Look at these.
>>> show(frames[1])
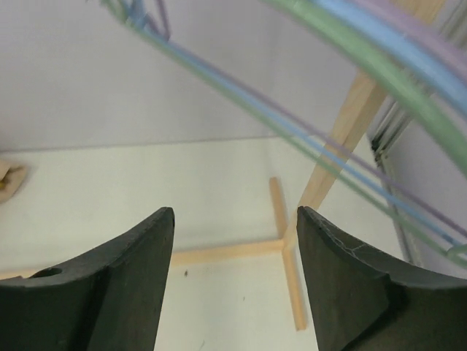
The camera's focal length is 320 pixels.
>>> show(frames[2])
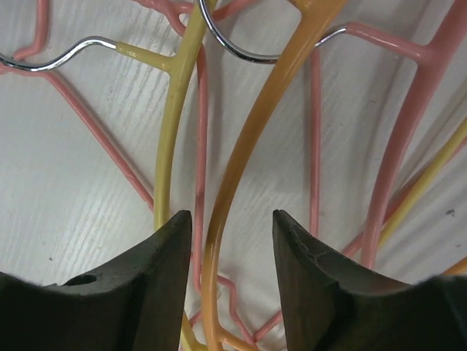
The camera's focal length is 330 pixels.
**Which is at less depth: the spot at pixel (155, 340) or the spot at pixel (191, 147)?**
spot at pixel (155, 340)

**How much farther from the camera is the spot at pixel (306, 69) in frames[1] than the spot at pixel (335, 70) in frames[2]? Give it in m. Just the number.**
0.397

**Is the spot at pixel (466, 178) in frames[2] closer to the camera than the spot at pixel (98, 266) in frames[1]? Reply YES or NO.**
NO

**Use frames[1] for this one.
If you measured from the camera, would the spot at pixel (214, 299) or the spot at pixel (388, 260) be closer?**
spot at pixel (388, 260)

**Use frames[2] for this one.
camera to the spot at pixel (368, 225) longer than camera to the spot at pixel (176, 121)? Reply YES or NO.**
YES

